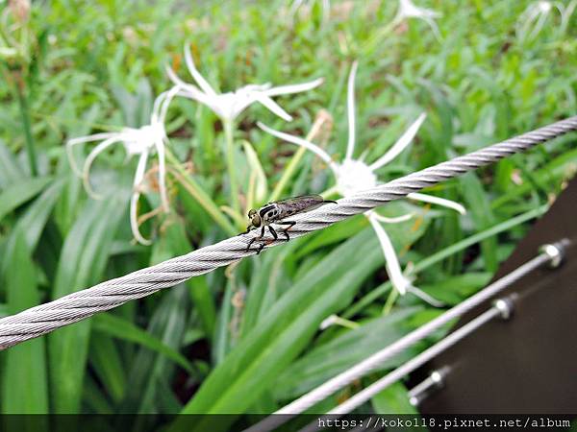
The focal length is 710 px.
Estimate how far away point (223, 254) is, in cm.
26.9
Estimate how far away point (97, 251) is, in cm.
50.8
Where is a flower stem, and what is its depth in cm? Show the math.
Pixel: (232, 164)
Endpoints: (227, 120), (237, 212)
Apparent span = sqrt((237 - 227)**2 + (212 - 120)**2) = 93 px
Physical span ~ 6.0 cm
Distance = focal length * physical span / apparent span = 710 * 6.0 / 93 = 45.8 cm
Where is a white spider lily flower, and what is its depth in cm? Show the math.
Pixel: (367, 179)
Endpoints: (348, 79), (433, 303)
Apparent span = sqrt((433 - 348)**2 + (303 - 79)**2) = 240 px
Physical span ~ 15.0 cm
Distance = focal length * physical span / apparent span = 710 * 15.0 / 240 = 44.4 cm
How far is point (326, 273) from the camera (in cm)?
51.2
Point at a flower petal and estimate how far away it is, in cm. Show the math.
Pixel: (351, 110)
Endpoints: (349, 158), (353, 61)
Apparent span = sqrt((353 - 349)**2 + (158 - 61)**2) = 97 px
Physical span ~ 6.1 cm
Distance = focal length * physical span / apparent span = 710 * 6.1 / 97 = 44.6 cm
